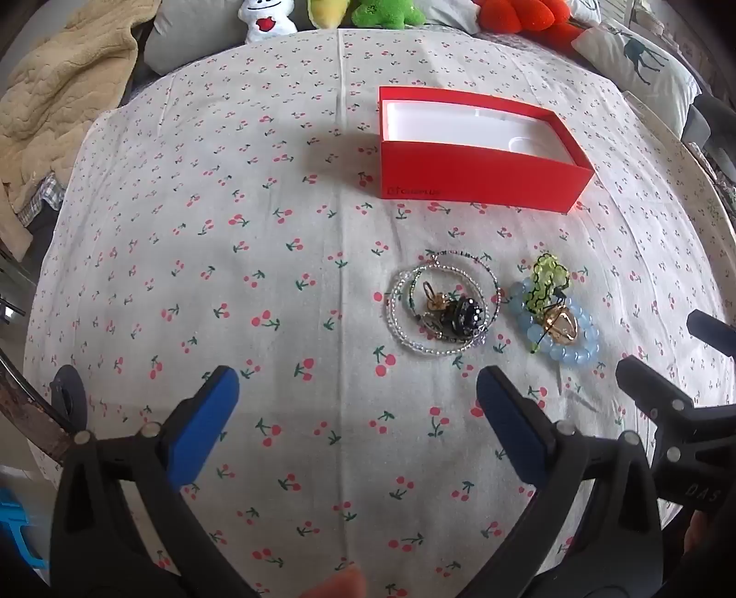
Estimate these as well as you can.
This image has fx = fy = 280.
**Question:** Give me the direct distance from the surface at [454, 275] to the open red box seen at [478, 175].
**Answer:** 7.9 centimetres.

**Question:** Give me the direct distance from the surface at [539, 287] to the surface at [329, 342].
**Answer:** 14.1 centimetres.

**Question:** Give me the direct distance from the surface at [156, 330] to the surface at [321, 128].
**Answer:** 23.7 centimetres.

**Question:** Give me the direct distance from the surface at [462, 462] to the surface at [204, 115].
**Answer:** 45.6 centimetres.

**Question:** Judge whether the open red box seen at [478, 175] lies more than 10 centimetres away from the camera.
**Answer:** Yes.

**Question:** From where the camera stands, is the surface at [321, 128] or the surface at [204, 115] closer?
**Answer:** The surface at [321, 128].

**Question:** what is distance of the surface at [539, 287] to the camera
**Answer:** 16.1 centimetres.

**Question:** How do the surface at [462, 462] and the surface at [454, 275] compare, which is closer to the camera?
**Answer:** The surface at [462, 462].

